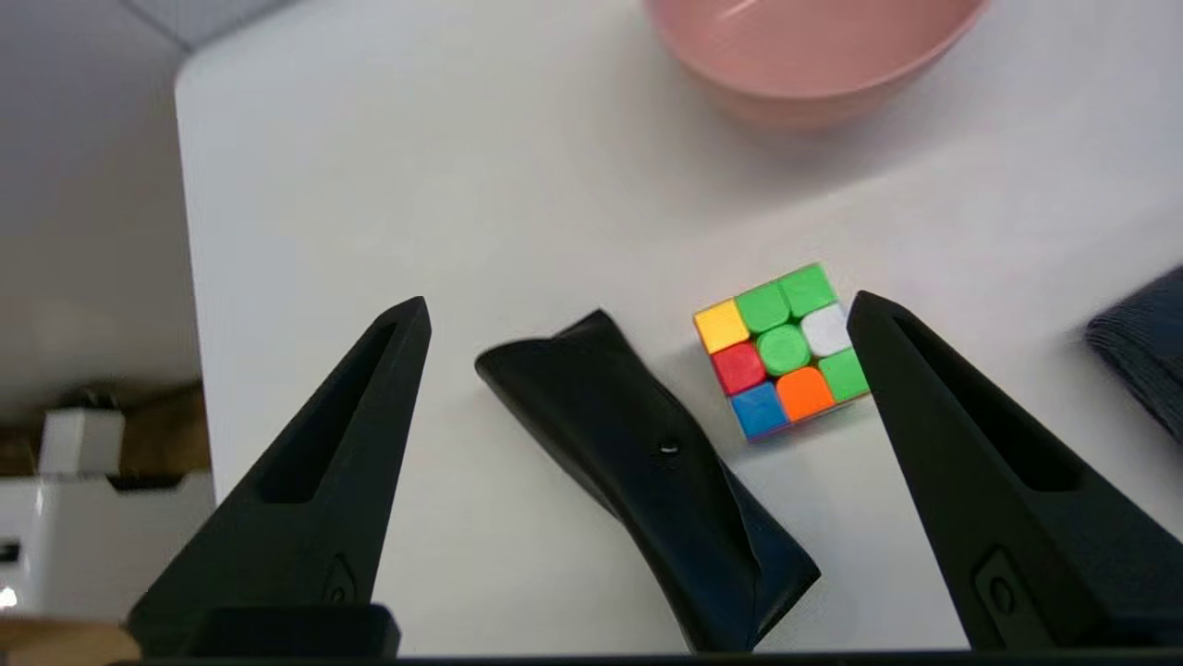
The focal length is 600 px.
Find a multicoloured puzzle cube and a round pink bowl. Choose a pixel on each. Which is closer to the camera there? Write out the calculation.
Multicoloured puzzle cube: at (774, 339), depth ≈ 23.4 cm
Round pink bowl: at (798, 61), depth ≈ 31.1 cm
Compare the depths: 23.4 < 31.1
Answer: multicoloured puzzle cube
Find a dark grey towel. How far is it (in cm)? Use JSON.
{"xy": [1135, 331], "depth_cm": 22.9}
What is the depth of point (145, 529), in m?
1.095
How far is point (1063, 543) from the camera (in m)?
0.068
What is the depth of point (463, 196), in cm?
34.9
